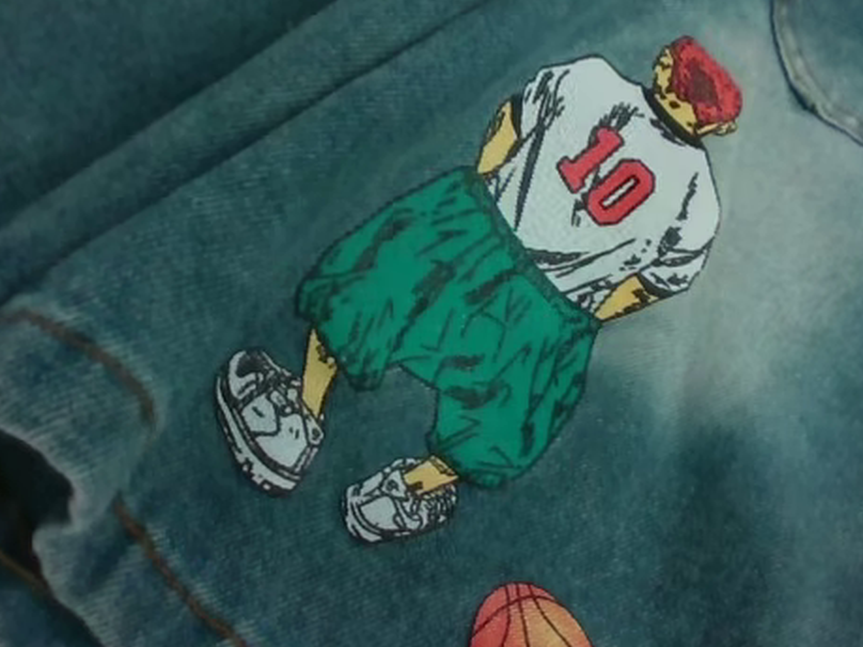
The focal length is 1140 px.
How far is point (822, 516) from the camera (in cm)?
24.7
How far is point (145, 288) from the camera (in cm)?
16.1
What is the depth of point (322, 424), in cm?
20.2
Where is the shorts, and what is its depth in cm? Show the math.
Position in the image: (431, 292)
Edge pixels: (366, 220), (548, 443)
Span in the image = sqrt((548 - 366)^2 + (443 - 220)^2) = 288 px
Real span ≈ 5.6 cm
Distance = focal length * real span / span in the image = 1140 * 5.6 / 288 = 22.2 cm
